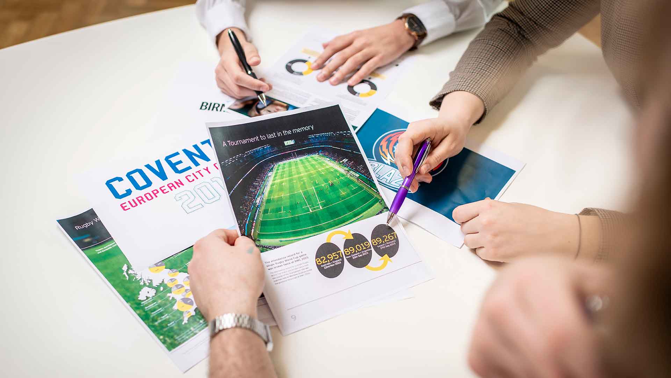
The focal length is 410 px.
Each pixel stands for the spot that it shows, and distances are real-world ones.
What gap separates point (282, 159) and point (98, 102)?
0.43m

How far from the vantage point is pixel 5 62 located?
88 cm

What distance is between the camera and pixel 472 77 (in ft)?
2.74

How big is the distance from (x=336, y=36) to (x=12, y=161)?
2.36 ft

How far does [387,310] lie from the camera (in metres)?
0.58

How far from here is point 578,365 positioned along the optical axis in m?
0.27

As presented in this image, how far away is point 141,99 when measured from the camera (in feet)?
2.78

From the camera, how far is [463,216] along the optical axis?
0.66 m

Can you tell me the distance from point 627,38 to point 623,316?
686 millimetres

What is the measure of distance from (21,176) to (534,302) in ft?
2.69

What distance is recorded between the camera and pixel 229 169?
703mm

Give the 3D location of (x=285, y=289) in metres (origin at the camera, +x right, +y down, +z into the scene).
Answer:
(-0.07, 0.14, 0.59)

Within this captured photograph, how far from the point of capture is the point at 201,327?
556mm

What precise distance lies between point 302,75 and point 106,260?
1.79 feet

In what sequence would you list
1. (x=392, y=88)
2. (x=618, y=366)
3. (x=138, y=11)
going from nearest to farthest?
(x=618, y=366) → (x=392, y=88) → (x=138, y=11)

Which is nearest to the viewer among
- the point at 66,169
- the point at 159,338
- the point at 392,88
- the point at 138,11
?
the point at 159,338

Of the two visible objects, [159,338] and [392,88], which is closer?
[159,338]

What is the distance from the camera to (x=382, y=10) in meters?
1.08

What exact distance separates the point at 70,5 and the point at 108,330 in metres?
2.13

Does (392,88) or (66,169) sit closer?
(66,169)

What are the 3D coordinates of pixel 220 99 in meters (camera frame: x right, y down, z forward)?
(-0.24, -0.19, 0.86)

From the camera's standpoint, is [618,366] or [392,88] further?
[392,88]

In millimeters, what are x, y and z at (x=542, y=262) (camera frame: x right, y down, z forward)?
(175, 62, 346)
